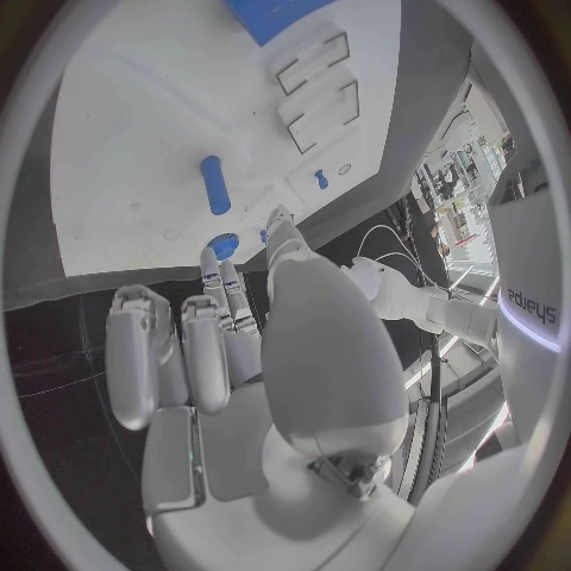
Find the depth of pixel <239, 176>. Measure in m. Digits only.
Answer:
0.156
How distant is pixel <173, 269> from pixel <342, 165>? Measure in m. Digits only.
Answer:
0.335
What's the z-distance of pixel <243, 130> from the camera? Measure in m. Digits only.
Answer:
0.111
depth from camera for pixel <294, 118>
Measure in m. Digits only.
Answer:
0.102
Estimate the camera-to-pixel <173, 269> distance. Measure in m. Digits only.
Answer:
0.276
